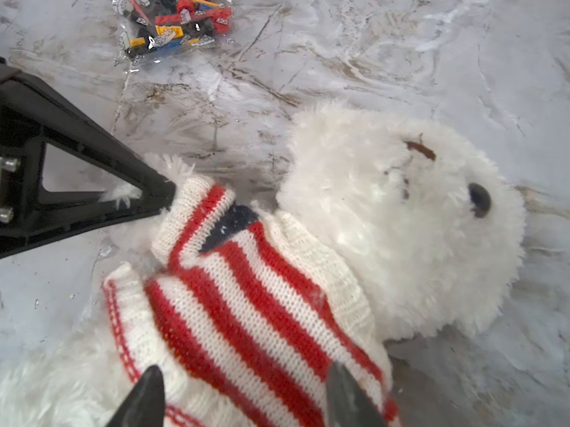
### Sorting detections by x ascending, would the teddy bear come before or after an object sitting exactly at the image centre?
after

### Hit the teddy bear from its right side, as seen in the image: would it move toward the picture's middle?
yes

